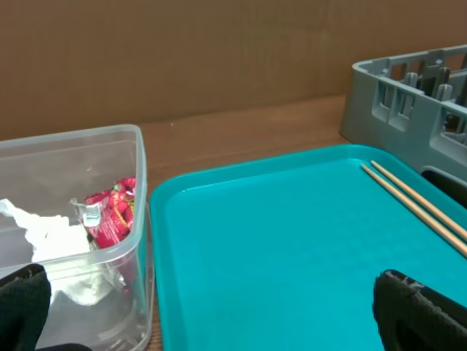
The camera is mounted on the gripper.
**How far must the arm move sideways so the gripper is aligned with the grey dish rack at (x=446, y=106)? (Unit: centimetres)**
The lateral offset of the grey dish rack from the gripper fingertips is 23.4 centimeters right.

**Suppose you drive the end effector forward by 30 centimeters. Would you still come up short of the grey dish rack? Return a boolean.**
false

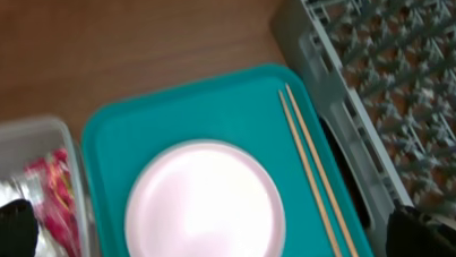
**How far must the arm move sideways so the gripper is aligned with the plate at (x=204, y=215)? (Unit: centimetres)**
The lateral offset of the plate from the gripper fingertips is 1.2 centimeters left.

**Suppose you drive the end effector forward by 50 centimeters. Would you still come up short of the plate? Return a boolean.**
false

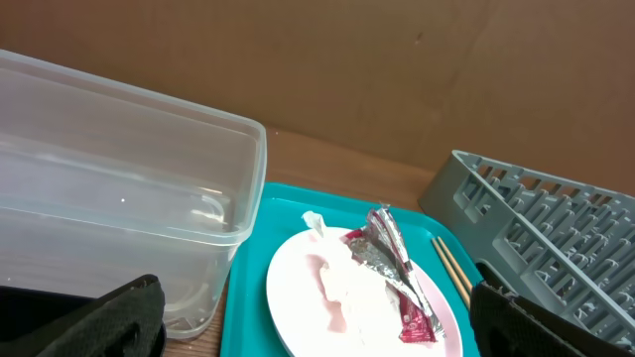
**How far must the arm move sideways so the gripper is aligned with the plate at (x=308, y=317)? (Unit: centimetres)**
The lateral offset of the plate from the gripper fingertips is 0.8 centimeters left.

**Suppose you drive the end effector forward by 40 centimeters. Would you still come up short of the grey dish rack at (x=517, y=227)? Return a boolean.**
false

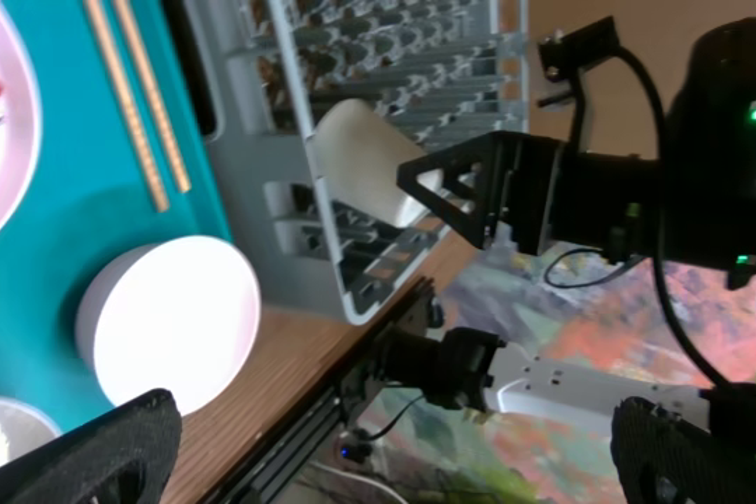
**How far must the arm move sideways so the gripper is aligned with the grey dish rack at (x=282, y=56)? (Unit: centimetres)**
The lateral offset of the grey dish rack from the gripper fingertips is 6.8 centimeters left.

